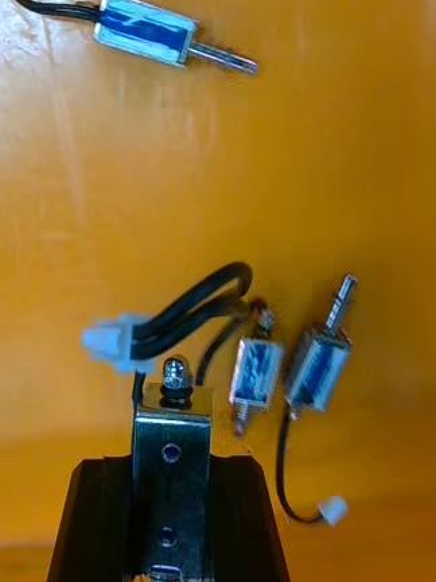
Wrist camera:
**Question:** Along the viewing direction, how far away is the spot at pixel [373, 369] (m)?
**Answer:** Approx. 0.225 meters.

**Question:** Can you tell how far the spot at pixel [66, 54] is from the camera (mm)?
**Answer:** Approx. 168 millimeters.

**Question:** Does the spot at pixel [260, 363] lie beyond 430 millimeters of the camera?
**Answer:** No.

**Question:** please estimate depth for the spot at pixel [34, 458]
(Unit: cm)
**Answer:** Approx. 22.9 centimeters.

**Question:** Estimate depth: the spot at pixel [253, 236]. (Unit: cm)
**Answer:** Approx. 19.9 centimeters.

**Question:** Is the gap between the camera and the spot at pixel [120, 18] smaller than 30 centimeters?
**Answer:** Yes.

